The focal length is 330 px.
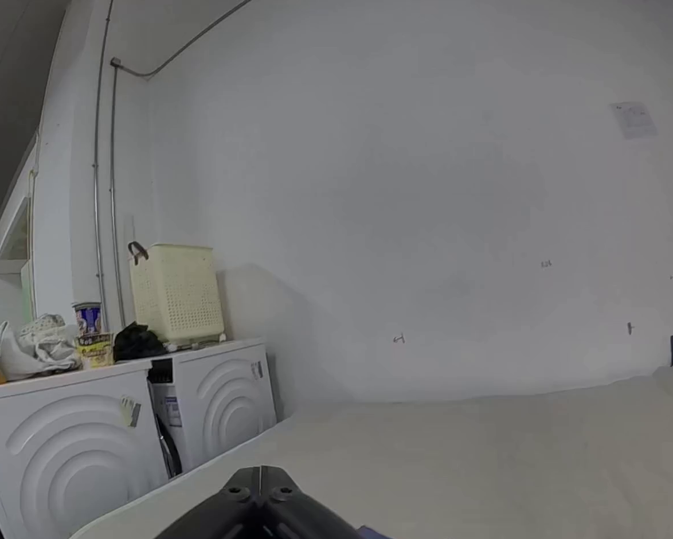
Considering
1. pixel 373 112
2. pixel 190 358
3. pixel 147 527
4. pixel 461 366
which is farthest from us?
pixel 373 112

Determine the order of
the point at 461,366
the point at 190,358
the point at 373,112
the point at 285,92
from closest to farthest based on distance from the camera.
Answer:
the point at 190,358
the point at 461,366
the point at 373,112
the point at 285,92

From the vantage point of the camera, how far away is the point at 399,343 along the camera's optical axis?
4.366 ft

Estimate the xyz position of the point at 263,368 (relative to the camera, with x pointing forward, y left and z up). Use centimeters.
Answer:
(138.4, 32.0, -44.4)

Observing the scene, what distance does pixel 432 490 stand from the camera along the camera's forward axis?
1.757ft

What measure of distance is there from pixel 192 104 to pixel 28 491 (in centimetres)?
231.6

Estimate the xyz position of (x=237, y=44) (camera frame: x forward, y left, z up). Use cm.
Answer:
(182.9, 54.6, 154.5)

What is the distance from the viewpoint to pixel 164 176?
2.024 metres

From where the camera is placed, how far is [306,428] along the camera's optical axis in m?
1.002

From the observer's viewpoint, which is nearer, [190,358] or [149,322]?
[190,358]

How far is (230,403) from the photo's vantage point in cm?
113.0

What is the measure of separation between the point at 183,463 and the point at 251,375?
1.580 ft

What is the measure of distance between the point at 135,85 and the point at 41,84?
6.613ft

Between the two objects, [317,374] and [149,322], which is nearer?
[149,322]

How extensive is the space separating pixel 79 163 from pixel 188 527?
2292 mm

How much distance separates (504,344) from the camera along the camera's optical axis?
1160 mm

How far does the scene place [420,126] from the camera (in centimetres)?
135.5

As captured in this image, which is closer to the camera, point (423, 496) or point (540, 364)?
point (423, 496)

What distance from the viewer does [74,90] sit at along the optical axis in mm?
1634

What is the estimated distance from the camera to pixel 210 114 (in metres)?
1.869

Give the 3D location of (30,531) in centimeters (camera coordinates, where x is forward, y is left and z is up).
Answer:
(33.8, 69.3, -60.5)

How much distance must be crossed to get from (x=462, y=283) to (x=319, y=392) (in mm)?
803

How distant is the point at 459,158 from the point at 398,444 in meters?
1.097
